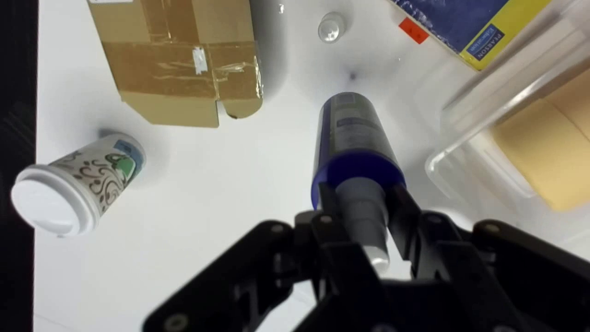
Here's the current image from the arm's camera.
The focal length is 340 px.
What's the depth of the point at (20,122) in this frame, in meters? 1.49 metres
How far does the blue bottle at (357,131) lie from the point of view of this shot, in meters? 0.20 metres
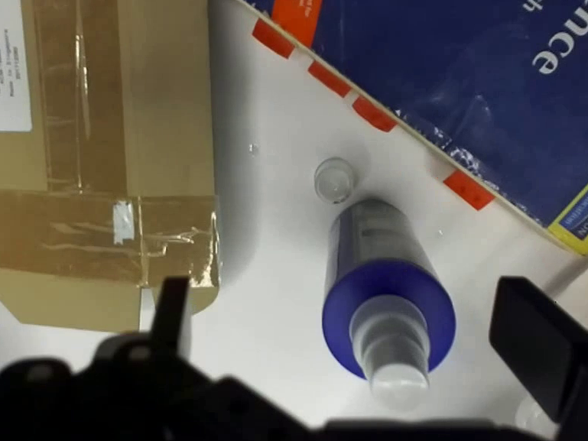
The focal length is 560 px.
What's the depth of the point at (226,267) in this frame, in meters? 0.37 metres
How far does the point at (31,17) lie from the point of view of this shot, in meters? 0.29 metres
